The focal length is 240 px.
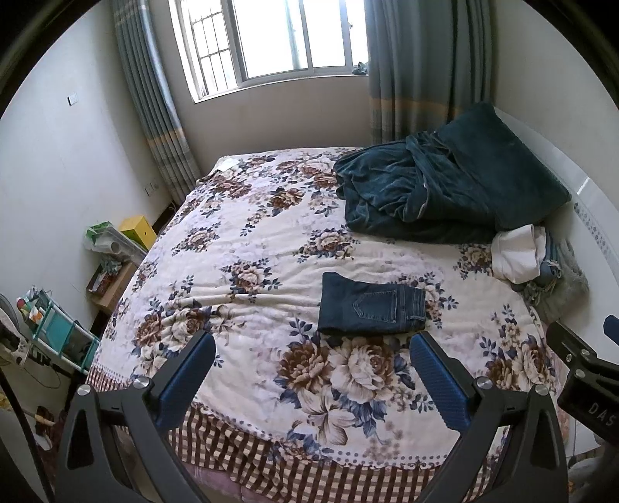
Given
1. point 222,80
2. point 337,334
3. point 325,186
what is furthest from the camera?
point 222,80

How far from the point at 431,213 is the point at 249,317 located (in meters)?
0.738

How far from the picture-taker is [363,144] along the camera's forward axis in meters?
1.681

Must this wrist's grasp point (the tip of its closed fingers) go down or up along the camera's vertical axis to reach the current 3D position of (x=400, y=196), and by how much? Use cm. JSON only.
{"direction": "up", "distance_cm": 29.7}

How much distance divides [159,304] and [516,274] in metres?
1.400

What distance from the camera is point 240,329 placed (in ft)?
2.344

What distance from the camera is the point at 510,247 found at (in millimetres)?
699

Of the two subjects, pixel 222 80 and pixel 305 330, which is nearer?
pixel 305 330

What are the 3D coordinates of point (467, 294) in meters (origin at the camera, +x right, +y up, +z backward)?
(0.545, -0.111, -0.701)

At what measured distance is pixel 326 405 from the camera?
0.541m

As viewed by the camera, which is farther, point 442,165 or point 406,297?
point 442,165

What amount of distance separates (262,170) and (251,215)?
461mm

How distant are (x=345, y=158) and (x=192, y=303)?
3.282 ft

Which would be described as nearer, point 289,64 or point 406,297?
point 406,297

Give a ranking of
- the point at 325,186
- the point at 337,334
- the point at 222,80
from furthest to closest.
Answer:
the point at 222,80, the point at 325,186, the point at 337,334

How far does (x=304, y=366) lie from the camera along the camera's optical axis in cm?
62.0

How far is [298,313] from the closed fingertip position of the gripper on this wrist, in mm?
615

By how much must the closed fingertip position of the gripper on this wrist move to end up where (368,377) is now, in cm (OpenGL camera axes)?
(15.5, -27.5, -44.9)

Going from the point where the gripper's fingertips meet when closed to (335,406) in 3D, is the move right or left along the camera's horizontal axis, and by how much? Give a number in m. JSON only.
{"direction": "right", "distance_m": 0.062}

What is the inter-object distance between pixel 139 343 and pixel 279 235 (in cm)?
72.5

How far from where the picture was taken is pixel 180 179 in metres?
1.976

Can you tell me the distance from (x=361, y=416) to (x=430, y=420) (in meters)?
0.193

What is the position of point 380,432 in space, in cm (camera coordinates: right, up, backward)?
(17.3, -43.0, -47.2)

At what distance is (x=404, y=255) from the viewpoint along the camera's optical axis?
2.761ft

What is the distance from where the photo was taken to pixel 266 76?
4.739ft

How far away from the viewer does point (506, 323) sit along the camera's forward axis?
23.68 inches

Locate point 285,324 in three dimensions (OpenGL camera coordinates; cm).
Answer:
(-8.1, -18.9, -71.3)
